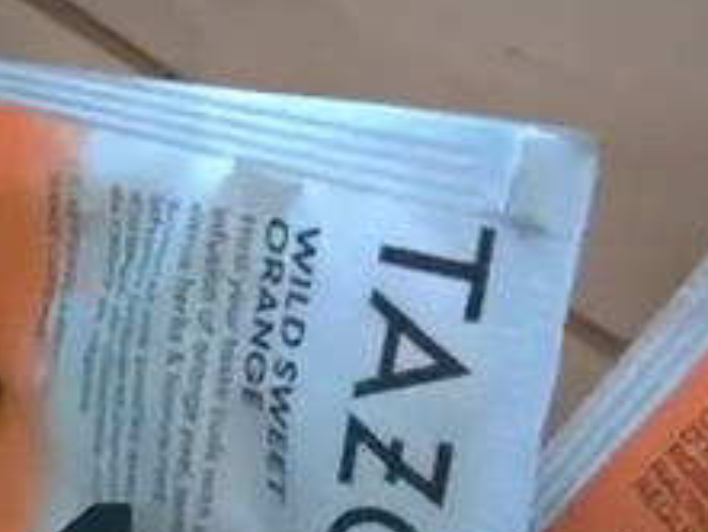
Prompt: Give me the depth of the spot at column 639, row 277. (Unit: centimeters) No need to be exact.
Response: 10

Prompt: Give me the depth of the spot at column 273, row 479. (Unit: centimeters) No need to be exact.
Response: 10

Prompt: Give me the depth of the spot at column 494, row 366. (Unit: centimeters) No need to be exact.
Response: 8

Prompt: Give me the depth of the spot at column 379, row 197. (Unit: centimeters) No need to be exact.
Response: 9

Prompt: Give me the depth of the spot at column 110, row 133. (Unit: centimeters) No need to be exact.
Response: 11

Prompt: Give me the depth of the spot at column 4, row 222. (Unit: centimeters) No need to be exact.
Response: 12

